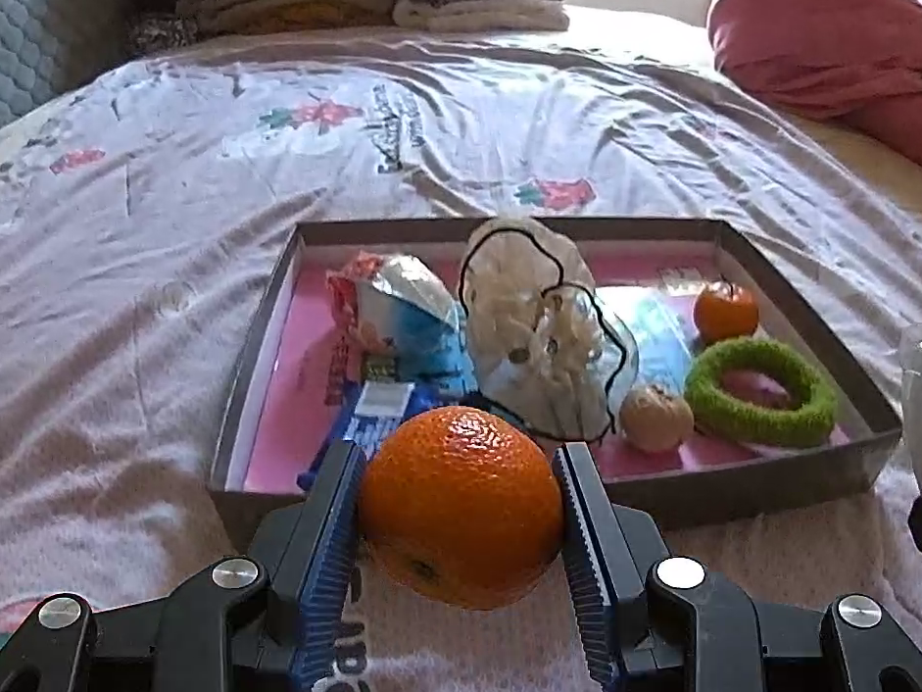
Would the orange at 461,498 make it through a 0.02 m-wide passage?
No.
